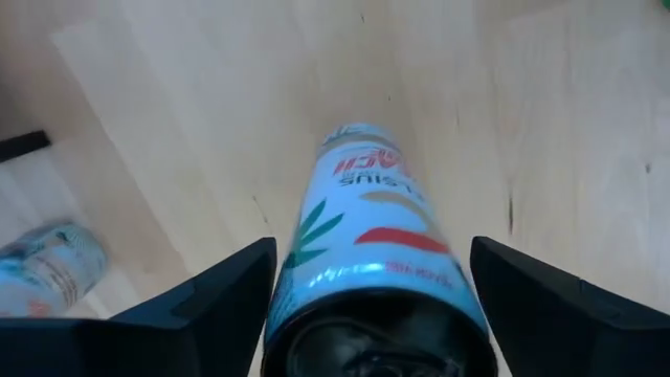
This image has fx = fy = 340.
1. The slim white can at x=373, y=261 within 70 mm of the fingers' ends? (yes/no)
Yes
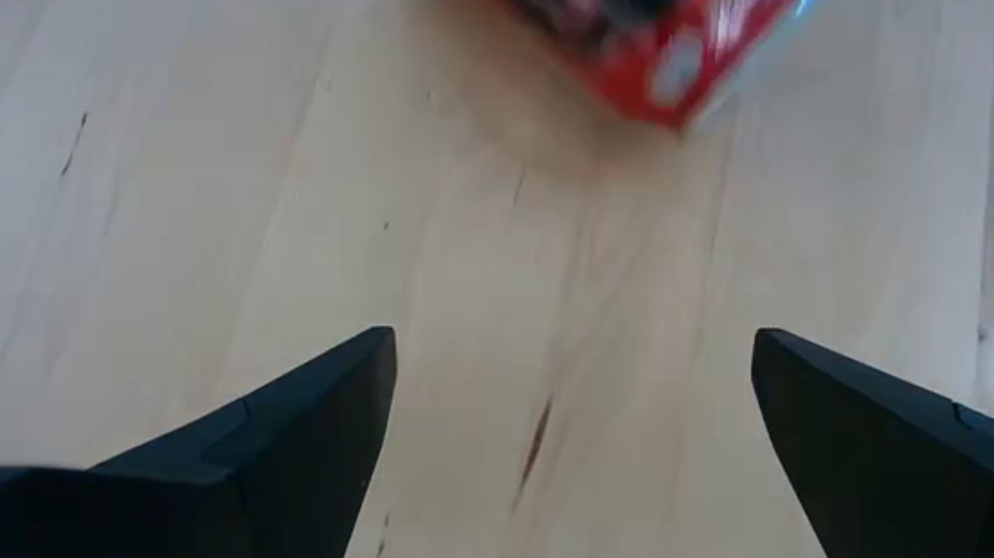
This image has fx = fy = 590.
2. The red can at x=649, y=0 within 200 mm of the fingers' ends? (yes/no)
Yes
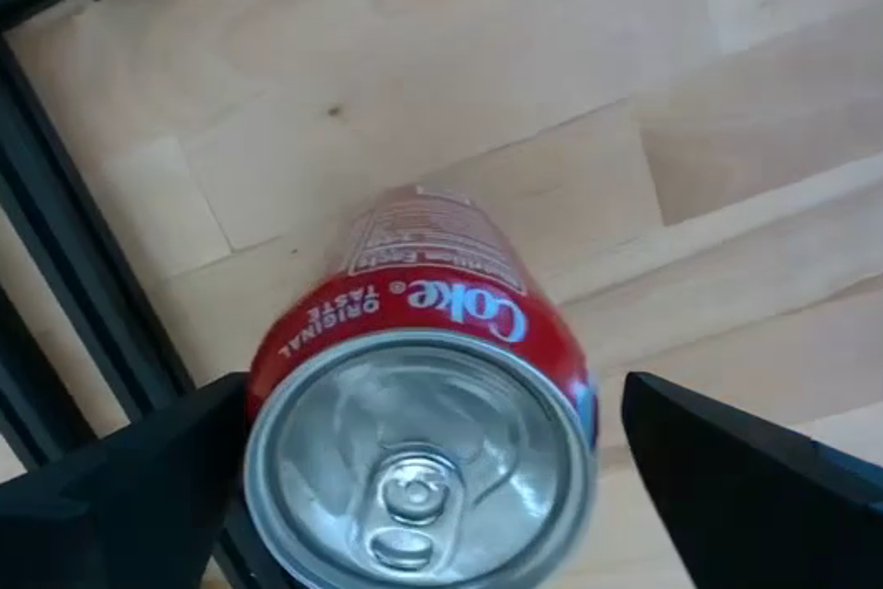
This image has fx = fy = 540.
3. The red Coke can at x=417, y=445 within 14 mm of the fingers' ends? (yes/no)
No
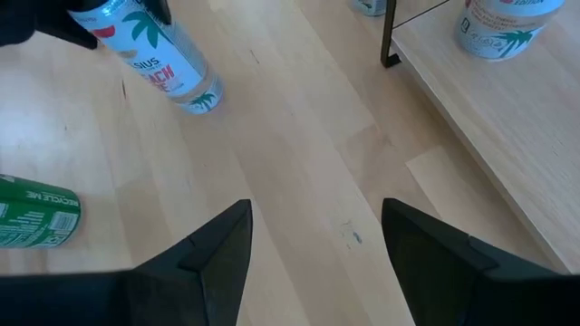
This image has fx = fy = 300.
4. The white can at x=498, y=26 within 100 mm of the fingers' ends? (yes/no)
No
